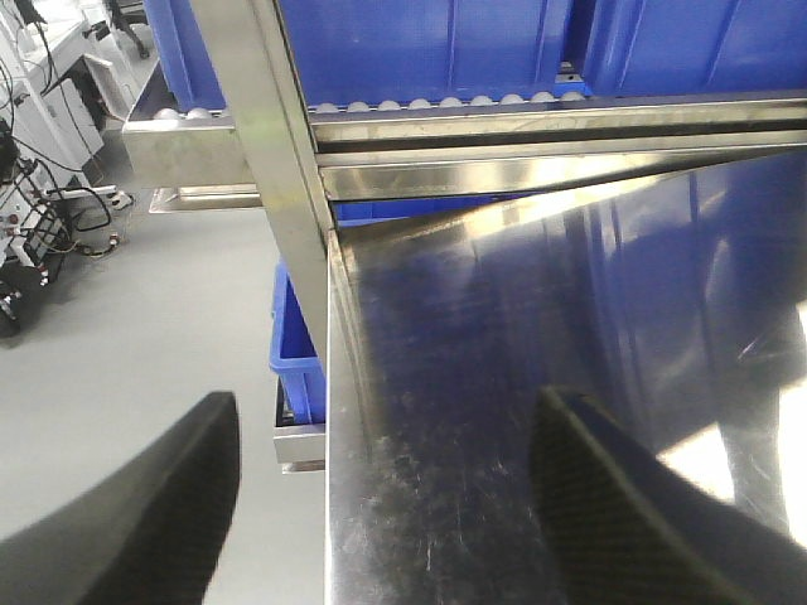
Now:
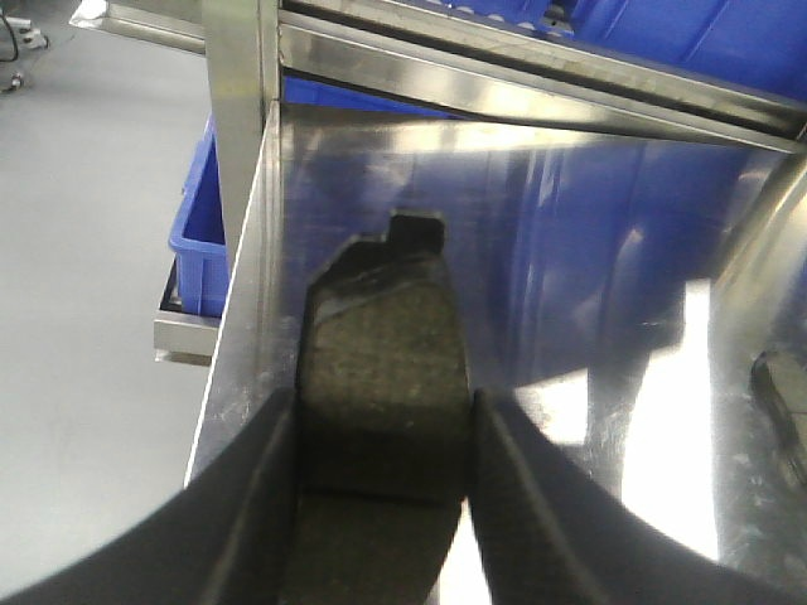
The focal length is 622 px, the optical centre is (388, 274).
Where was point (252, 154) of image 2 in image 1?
[322, 284]
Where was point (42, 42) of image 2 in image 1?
[127, 200]
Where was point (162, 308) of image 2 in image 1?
[277, 424]
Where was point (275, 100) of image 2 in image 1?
[331, 229]
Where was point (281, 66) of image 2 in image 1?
[330, 200]
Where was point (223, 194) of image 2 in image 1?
[306, 320]
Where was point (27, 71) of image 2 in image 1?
[120, 229]
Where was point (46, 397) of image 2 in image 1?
hidden
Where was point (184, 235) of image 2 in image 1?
[282, 355]
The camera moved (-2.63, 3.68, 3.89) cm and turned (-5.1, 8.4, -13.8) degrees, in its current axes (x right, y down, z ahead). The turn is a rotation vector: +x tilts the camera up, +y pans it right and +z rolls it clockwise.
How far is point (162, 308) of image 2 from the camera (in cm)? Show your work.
Same point in image 1: (277, 424)
Lens distortion: small
Without the rotation = (277, 424) rotated by (5.1, -8.4, 13.8) degrees = (156, 329)
Shift in y = 329 − 308 = 21 px
Pixels from centre = 329 − 274 = 55 px
Depth = (focal length × move down − pixels from centre × move ahead) ÷ shift = (622 × 3.68 − 55 × 3.89) ÷ 21 = (2288.96 − 213.95) ÷ 21 = 2075.01 ÷ 21 = 98.8 cm
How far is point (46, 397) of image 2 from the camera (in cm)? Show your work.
Same point in image 1: hidden, so can't triangulate
Estimated depth ≈ 121.5 cm
